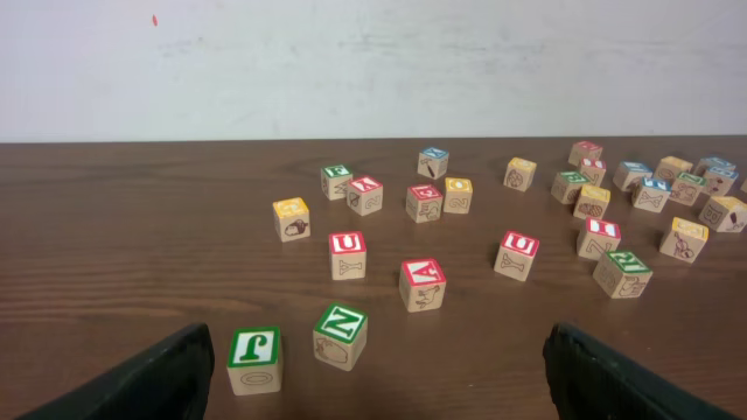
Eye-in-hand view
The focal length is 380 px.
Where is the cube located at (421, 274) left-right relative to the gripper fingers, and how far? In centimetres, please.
Right: 3.7 cm.
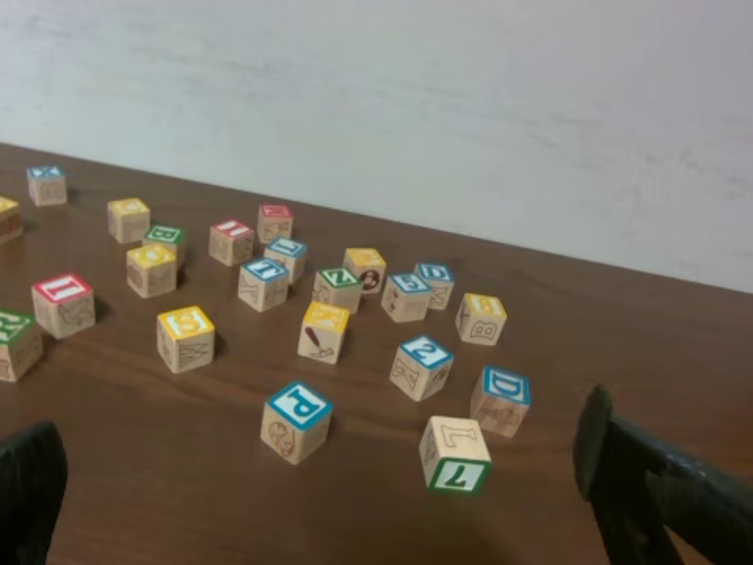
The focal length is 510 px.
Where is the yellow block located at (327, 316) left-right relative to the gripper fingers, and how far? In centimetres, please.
Right: 0.6 cm.
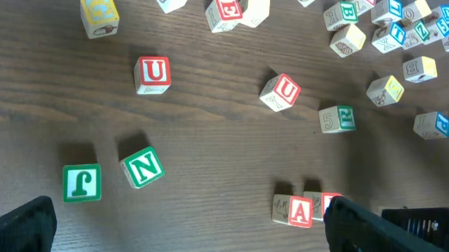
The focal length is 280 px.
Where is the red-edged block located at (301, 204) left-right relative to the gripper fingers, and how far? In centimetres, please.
Right: 12.3 cm.
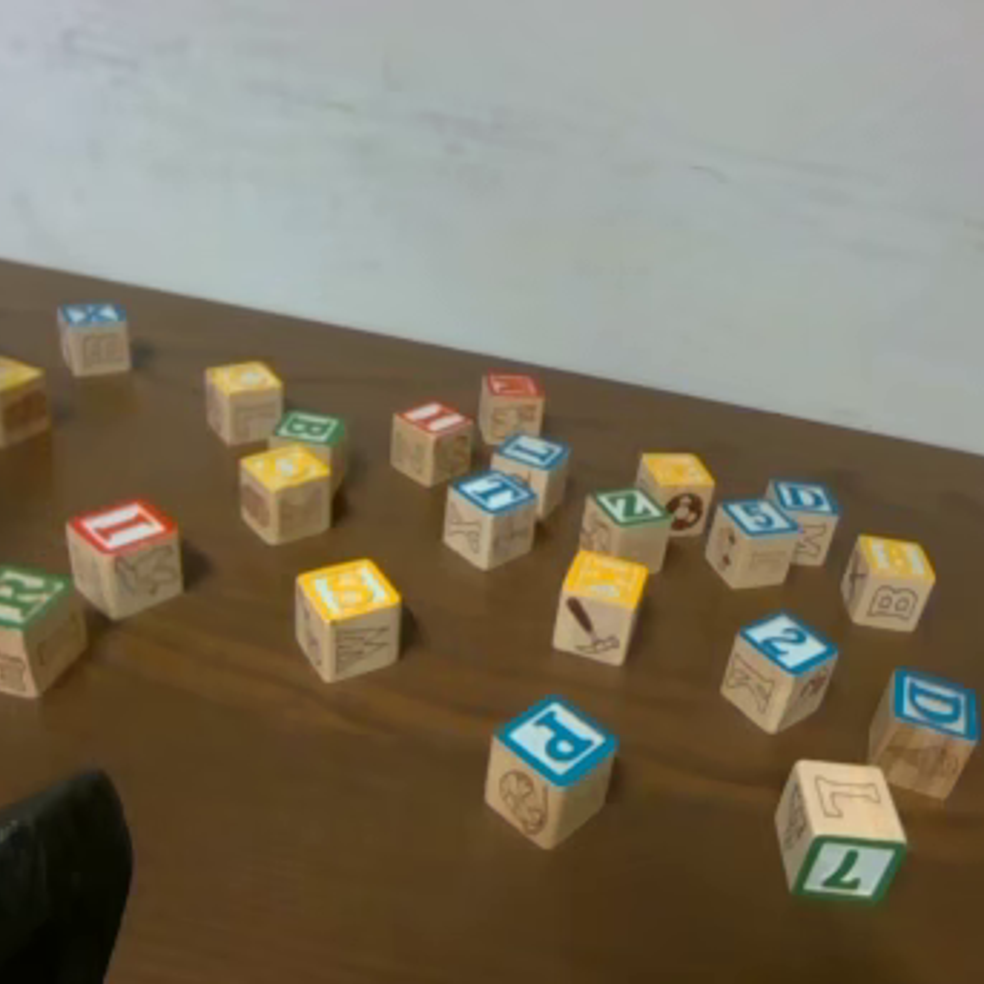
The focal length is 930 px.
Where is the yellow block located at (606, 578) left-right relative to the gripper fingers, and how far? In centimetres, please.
Right: 0.6 cm.
